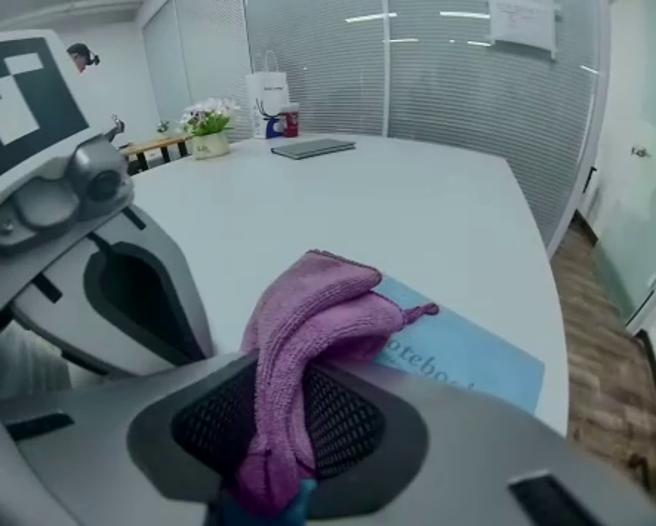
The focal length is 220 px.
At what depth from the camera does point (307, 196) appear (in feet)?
1.11

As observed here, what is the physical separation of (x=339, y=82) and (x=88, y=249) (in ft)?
5.02

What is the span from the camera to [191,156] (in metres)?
0.68

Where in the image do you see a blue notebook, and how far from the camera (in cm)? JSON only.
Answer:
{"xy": [479, 365], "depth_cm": 12.5}

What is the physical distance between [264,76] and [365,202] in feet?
2.60

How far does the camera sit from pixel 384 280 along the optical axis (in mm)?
187

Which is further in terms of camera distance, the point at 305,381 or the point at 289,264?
the point at 289,264

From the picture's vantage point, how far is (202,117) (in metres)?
0.52

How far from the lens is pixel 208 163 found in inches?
21.87

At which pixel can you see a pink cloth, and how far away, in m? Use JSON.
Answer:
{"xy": [316, 320], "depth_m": 0.096}

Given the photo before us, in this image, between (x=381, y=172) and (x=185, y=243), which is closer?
(x=185, y=243)

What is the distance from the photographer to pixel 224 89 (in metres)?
1.50

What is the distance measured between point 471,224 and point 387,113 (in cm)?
116.8

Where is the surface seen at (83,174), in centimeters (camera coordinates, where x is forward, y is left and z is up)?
(5.3, 9.8, 3.6)

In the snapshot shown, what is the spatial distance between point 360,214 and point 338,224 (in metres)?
0.04

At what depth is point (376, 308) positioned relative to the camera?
0.11 metres

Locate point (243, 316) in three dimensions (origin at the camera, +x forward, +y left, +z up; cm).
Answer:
(16.0, 6.3, -4.2)

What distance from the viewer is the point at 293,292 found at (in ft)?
0.35

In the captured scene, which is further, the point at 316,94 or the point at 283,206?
the point at 316,94
